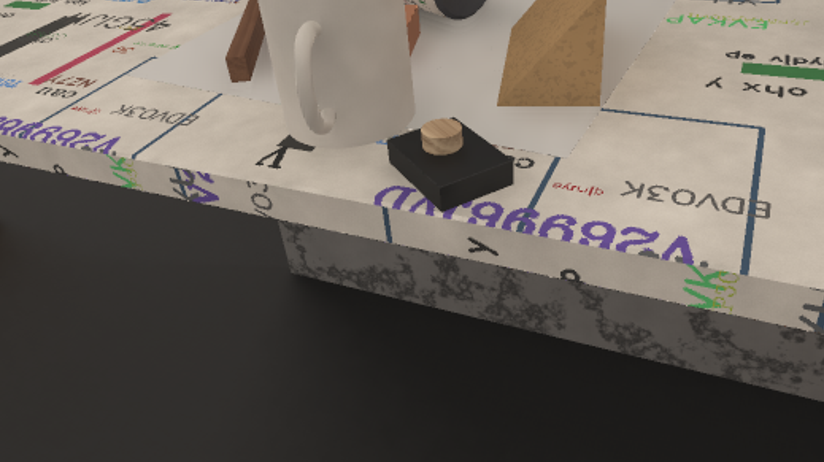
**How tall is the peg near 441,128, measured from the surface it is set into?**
1.1 centimetres.

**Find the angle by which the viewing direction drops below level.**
37 degrees.

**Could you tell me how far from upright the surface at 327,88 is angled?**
0 degrees.

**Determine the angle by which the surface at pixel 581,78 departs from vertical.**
0 degrees.

